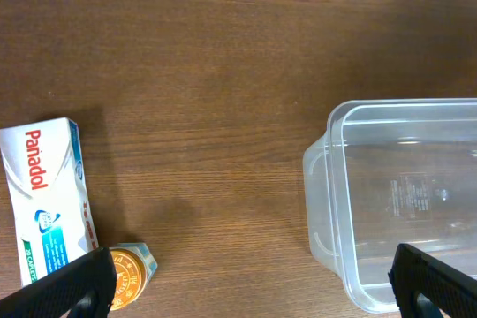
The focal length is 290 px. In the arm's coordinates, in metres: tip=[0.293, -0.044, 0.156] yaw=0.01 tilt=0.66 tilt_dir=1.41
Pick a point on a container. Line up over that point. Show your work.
Container: pixel (420, 164)
Where the gripper would land: (230, 232)
Gap right in the image ≈ 0.198 m
Gap up in the image ≈ 0.068 m
Image right, in the arm's axes = (cos(yaw), sin(yaw)) = (cos(0.01), sin(0.01)) = (1.000, 0.010)
Image up, in the arm's axes = (-sin(yaw), cos(yaw)) = (-0.010, 1.000)
Move = gap right * image right + gap up * image up = 0.198 * (1.000, 0.010) + 0.068 * (-0.010, 1.000) = (0.197, 0.070) m
Target = tip + move = (0.293, -0.044) + (0.197, 0.070) = (0.490, 0.026) m
Distance to move = sqrt(0.197^2 + 0.070^2) = 0.209 m
Lined up to begin with (within 0.02 m)? 0.209 >= 0.02, so no
